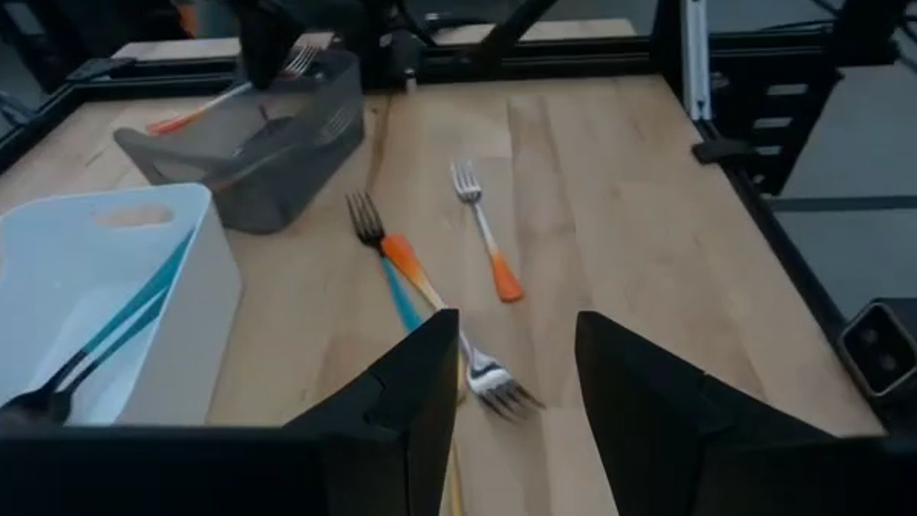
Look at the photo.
Relative to my gripper, is the blue-handled fork at pixel (397, 285) on the left or the right?

Easy: left.

you're the gripper. is the orange-handled fork at pixel (486, 241) less than 29 in from your fingertips?

yep

find the forward offset of the silver fork at pixel (501, 389) from the fingertips along the gripper's pointing direction
(Unit: inches) Roughly is fine.

About 7 in.

if the hand moves 20 in straight ahead, does it still fall short of the blue-handled fork at pixel (397, 285)

nope

Tell me whether the silver fork at pixel (501, 389) is above or below the gripper axis in the wrist view, and how far. (Unit: inches) Roughly is fine.

Should be 5 in down.

